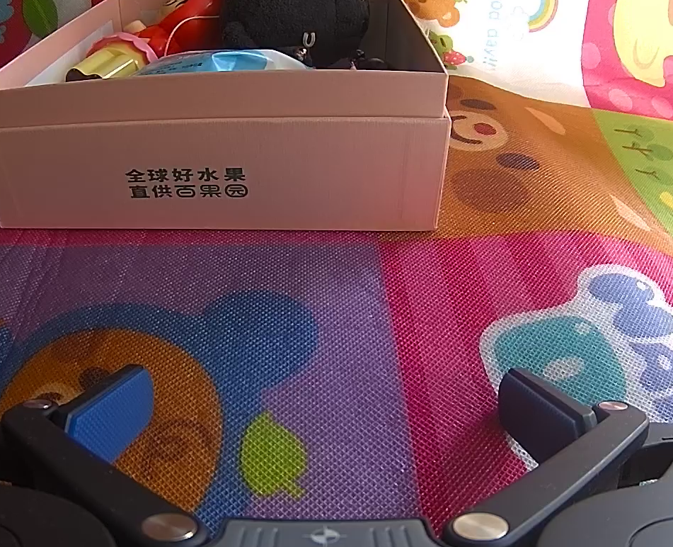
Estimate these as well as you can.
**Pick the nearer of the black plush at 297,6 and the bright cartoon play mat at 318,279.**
bright cartoon play mat

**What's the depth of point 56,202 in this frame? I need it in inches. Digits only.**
8.0

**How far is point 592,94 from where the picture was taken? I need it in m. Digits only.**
0.389

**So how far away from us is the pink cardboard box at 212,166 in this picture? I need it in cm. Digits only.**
19.6

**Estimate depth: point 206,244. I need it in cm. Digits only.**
21.1

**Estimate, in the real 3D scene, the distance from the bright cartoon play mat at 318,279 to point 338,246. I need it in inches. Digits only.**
0.8

